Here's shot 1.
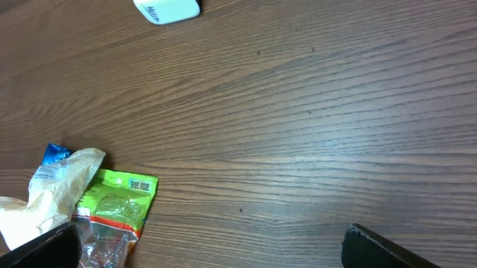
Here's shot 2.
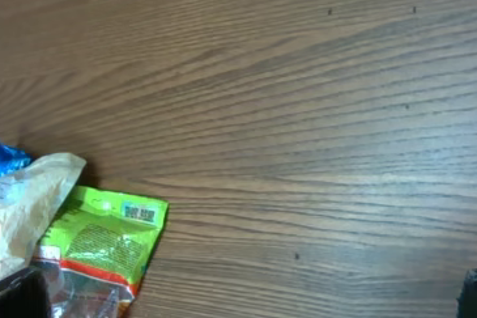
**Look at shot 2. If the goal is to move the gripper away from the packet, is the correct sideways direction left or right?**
right

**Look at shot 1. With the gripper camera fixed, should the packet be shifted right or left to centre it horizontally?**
right

